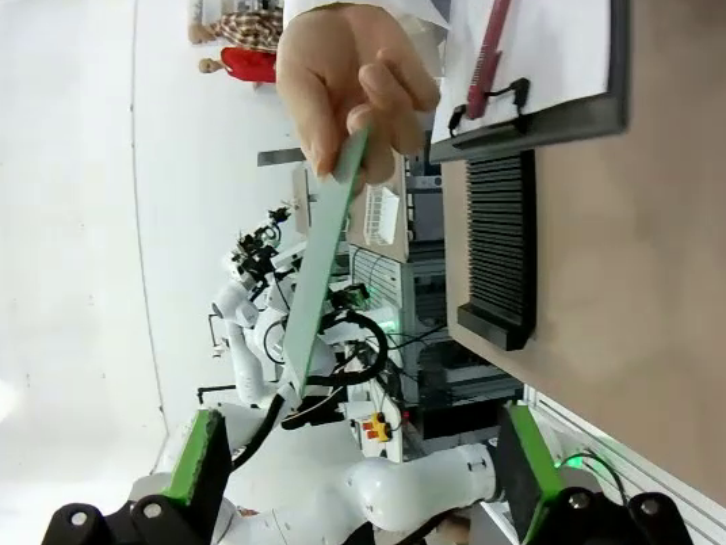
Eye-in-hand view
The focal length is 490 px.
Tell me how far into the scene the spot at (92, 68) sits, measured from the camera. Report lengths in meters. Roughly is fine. Looks like 4.04 m.
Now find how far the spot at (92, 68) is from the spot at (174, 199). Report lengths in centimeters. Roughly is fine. My estimate is 163 cm.
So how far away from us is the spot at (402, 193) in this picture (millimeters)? Depth: 1771 mm.
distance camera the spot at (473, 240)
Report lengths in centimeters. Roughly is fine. The depth is 81 cm.
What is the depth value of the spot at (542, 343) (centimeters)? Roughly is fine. That's 66 cm.
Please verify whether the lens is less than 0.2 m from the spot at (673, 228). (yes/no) no
